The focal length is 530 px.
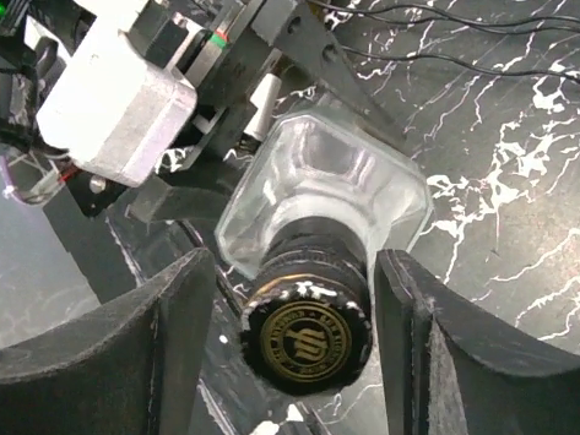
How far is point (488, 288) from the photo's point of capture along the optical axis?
0.421 meters

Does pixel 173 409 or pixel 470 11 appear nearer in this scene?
pixel 173 409

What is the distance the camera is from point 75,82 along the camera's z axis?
18.1cm

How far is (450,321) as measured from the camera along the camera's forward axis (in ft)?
0.291

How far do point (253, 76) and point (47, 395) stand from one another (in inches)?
8.51

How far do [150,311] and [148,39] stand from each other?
10.6cm

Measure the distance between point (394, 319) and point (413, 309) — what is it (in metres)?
0.013

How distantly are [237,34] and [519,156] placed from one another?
0.295m

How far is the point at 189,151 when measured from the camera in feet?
0.860

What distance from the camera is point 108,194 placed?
0.572 meters

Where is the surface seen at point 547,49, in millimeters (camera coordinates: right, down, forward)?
(213, -139, 421)

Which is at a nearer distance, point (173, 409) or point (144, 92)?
point (173, 409)

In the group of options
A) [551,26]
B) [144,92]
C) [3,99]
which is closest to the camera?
[144,92]

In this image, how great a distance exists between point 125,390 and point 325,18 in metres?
0.475

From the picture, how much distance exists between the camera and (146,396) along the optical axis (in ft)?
0.287

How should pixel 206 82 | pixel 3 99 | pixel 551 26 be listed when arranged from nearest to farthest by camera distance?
1. pixel 206 82
2. pixel 551 26
3. pixel 3 99

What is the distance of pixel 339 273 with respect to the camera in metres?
0.125

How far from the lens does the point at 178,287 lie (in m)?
0.109

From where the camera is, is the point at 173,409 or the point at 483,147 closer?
the point at 173,409

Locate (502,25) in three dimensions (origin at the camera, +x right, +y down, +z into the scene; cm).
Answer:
(18.1, -16.4, 43.6)

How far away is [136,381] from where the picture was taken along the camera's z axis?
3.26 inches

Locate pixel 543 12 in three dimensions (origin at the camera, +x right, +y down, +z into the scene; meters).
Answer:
(0.213, -0.172, 0.425)
